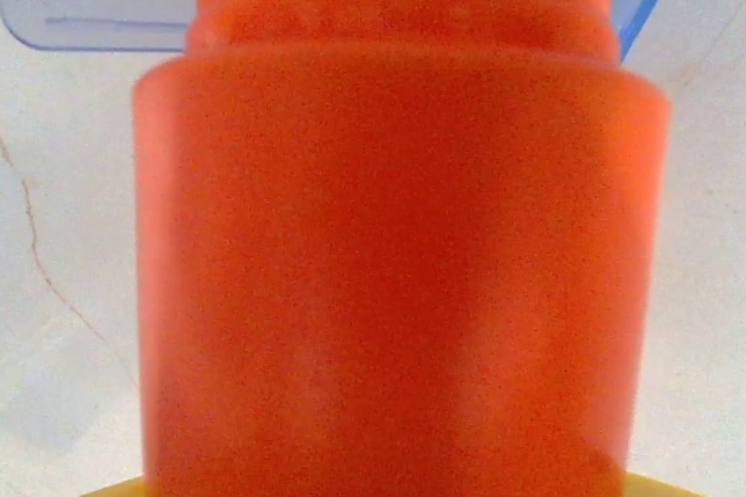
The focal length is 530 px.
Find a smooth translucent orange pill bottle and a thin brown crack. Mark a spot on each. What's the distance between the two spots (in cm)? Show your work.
Smooth translucent orange pill bottle: at (401, 159), depth ≈ 4.7 cm
Thin brown crack: at (30, 214), depth ≈ 15.7 cm
Offset in the image plane ≈ 10.5 cm
Depth offset = 15.7 − 4.7 = 11.0 cm
Total distance = √(offset in the image plane² + depth offset²) = √(10.5² + 11.0²) = 15.2 cm
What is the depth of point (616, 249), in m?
0.054
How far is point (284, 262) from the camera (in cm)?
4.9
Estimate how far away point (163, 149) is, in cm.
5.3
